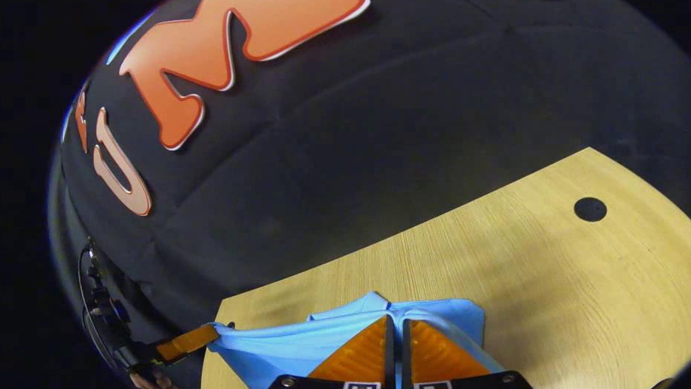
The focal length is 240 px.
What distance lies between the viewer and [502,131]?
0.264m

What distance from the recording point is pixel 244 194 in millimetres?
356

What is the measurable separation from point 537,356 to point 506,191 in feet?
0.984

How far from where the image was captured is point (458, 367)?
65mm

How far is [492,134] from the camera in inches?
10.62

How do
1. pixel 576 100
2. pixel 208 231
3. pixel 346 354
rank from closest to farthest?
pixel 346 354 < pixel 576 100 < pixel 208 231

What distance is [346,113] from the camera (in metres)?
0.268

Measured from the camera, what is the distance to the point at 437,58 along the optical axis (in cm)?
21.1

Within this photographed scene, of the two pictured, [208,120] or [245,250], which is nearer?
[208,120]

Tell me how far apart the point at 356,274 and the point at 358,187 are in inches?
7.13

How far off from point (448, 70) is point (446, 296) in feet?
1.040

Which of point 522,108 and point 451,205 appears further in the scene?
point 451,205

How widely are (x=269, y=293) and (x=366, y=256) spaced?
11.43 inches

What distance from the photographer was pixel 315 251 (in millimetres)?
456

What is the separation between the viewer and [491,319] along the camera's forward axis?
0.189 m

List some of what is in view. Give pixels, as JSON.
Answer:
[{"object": "shirt", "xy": [288, 348]}]

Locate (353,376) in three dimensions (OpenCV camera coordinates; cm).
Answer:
(-0.2, 8.1, 6.8)

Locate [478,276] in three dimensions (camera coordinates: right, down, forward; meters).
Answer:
(0.165, 0.118, 0.247)
